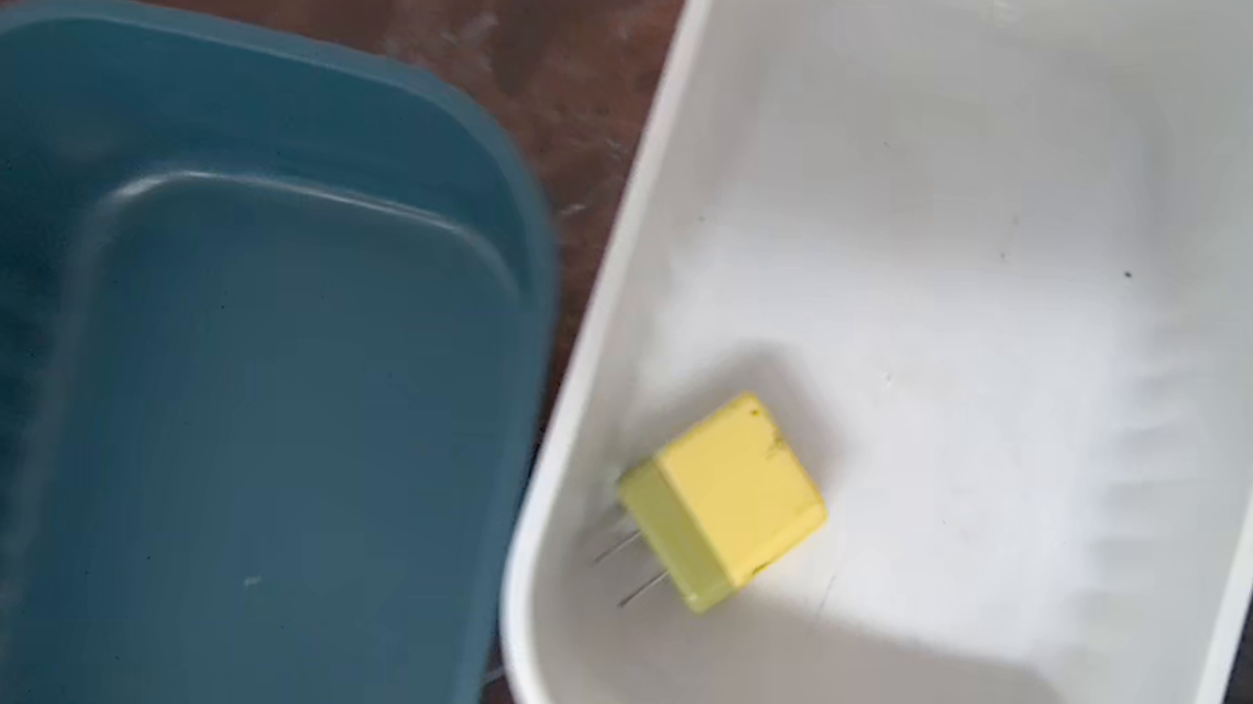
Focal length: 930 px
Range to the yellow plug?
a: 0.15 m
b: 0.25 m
b
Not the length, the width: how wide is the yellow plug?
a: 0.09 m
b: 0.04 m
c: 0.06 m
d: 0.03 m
b
